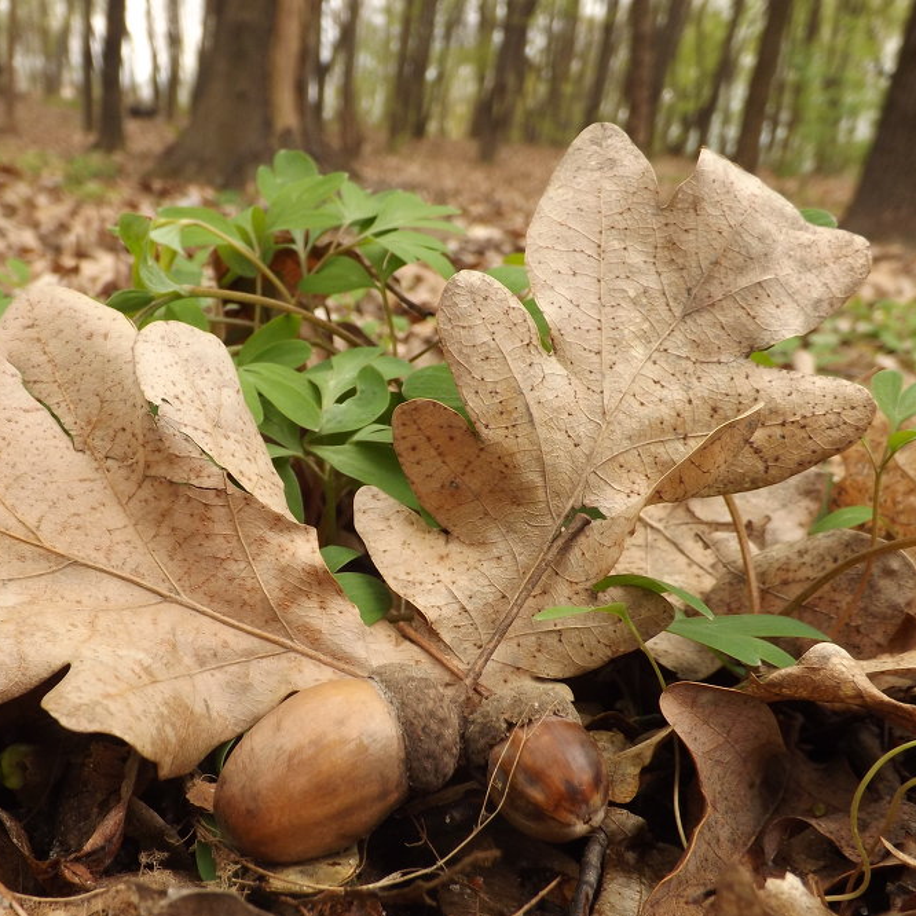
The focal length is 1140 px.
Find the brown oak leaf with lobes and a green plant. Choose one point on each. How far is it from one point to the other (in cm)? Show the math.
Brown oak leaf with lobes: at (17, 530), depth ≈ 15.9 cm
Green plant: at (304, 319), depth ≈ 21.4 cm
Difference across the image ≈ 5.6 cm
Depth difference = 21.4 − 15.9 = 5.5 cm
Distance = √(difference across the image² + depth difference²) = √(5.6² + 5.5²) = 7.8 cm
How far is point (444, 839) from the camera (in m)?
0.147
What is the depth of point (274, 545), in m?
0.159
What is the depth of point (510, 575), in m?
0.167
